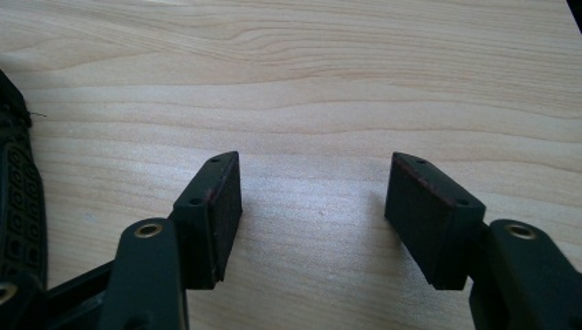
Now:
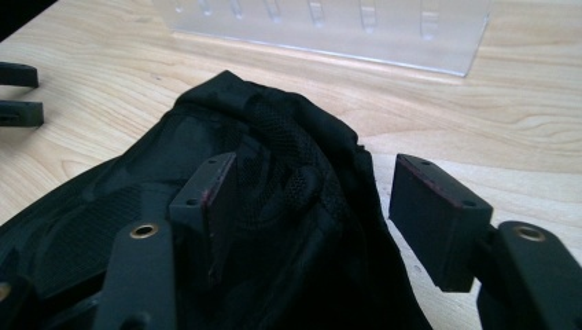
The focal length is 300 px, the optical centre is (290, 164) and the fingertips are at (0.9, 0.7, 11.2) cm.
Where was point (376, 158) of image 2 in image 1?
[68, 93]
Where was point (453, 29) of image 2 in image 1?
out of view
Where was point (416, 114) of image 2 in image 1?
[129, 39]
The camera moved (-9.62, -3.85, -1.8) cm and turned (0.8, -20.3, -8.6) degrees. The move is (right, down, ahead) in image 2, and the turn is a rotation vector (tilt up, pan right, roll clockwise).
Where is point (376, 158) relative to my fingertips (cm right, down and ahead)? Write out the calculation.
Same point in image 1: (68, 93)
Lens distortion: small
Without the rotation = (68, 93) rotated by (-0.8, 20.3, 8.6) degrees = (213, 88)
Shift in x = 213 - 376 = -163 px
Pixels from centre = 213 - 290 = -77 px
Depth = (focal length · move right - pixels from centre · move ahead) / shift = (300 · (-9.62) - (-77) · (-1.8)) / (-163) = (-2886 - 138.6) / (-163) = -3024.6 / (-163) = 18.6 cm
Right of the camera = (x - centre x) · depth / focal length = (376 - 290) · 18.6 / 300 = 5.3 cm
Down from the camera = (y - centre y) · depth / focal length = (158 - 164) · 18.6 / 300 = -0.4 cm
From the fingertips = (right, down, depth) - fingertips = (5.3, -0.4, 18.6) - (0.9, 0.7, 11.2) = (4.4, -1.1, 7.4) cm
Between the fingers? no
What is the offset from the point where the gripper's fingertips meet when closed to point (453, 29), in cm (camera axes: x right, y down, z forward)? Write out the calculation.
Same point in image 1: out of view, so can't triangulate
Estimated depth ≈ 17.7 cm
Right of the camera ≈ 9.7 cm
Down from the camera ≈ -8.1 cm
From the fingertips = (right, down, depth) - fingertips = (9.7, -8.1, 17.7) - (0.9, 0.7, 11.2) = (8.8, -8.8, 6.5) cm
Between the fingers? no
